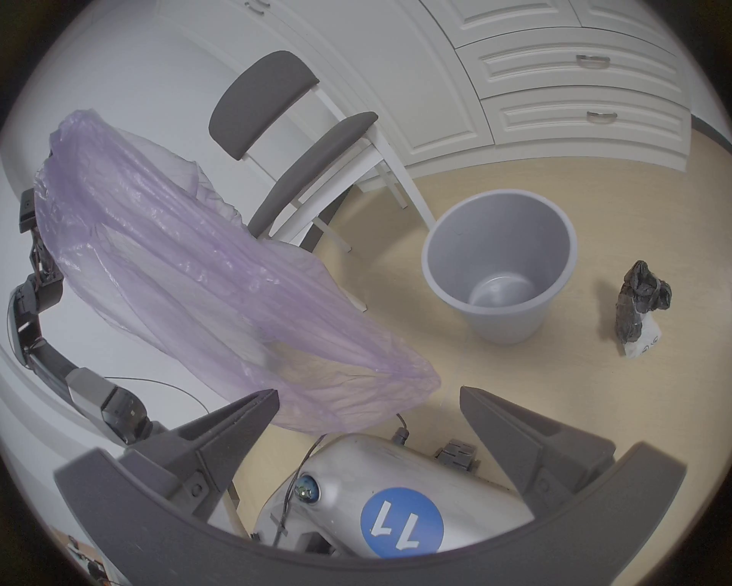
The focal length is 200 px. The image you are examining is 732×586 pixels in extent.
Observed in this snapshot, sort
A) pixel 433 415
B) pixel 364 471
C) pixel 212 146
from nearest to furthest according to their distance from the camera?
1. pixel 364 471
2. pixel 433 415
3. pixel 212 146

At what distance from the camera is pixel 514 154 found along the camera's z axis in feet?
1.749

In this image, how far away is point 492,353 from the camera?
0.379 m

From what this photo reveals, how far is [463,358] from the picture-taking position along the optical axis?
0.414m

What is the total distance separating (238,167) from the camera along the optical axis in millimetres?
828

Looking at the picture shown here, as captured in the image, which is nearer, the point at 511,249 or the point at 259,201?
the point at 511,249

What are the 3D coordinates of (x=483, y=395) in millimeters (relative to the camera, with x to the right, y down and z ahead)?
(53, 46, 75)

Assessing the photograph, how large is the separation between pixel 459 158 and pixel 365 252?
57.7cm

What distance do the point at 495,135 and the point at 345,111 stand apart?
0.610 m

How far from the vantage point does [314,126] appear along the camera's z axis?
2.524ft

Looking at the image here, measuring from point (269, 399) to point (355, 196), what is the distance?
1.328 m

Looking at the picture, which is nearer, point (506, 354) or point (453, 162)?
point (506, 354)

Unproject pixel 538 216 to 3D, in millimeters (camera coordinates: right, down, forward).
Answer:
(275, -123, 241)

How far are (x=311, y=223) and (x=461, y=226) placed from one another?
1.035 metres

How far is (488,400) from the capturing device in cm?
6.8

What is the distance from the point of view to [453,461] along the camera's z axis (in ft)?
0.774

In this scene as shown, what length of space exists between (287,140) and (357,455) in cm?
127.4

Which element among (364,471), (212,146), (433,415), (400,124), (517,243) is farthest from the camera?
(212,146)

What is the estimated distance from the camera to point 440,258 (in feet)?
1.138

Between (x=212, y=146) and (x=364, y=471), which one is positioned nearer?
(x=364, y=471)

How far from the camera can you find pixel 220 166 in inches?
30.18

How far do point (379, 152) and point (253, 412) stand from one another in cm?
43.4

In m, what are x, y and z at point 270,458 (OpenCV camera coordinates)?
(-0.398, 0.689, 0.622)
